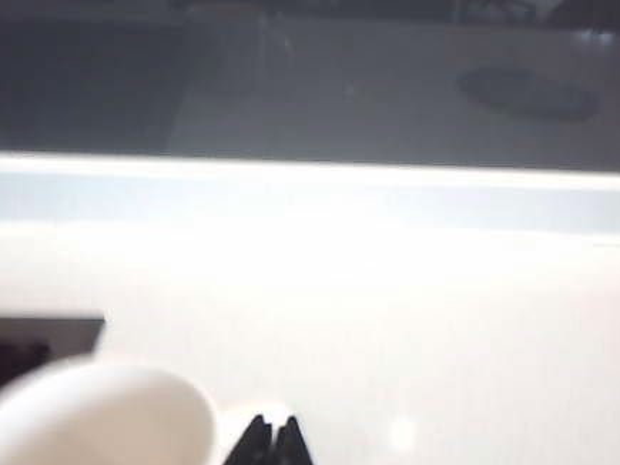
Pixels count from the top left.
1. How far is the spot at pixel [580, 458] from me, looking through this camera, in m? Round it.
From where the picture was taken, the spot at pixel [580, 458] is about 0.34 meters away.
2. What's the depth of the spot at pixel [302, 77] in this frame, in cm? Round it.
Along the camera's viewing axis, the spot at pixel [302, 77] is 47 centimeters out.
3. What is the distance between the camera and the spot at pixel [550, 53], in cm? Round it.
From the viewpoint of this photo, the spot at pixel [550, 53] is 48 centimeters away.
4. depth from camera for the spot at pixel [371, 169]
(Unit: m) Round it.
The distance between the lens and the spot at pixel [371, 169] is 0.50 meters.
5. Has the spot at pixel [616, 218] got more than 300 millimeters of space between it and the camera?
yes
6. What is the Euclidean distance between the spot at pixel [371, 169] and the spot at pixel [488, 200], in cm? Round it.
Taking depth into account, the spot at pixel [371, 169] and the spot at pixel [488, 200] are 10 centimeters apart.
